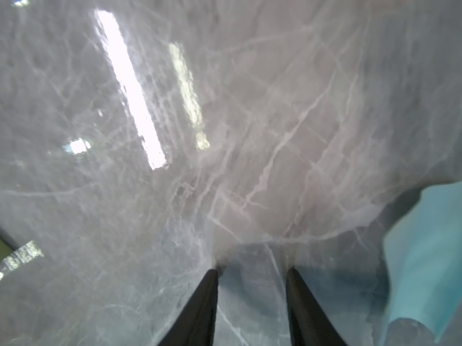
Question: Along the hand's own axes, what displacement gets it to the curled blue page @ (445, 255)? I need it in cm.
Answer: Approximately 8.8 cm right, 1.5 cm up and 0.1 cm forward.

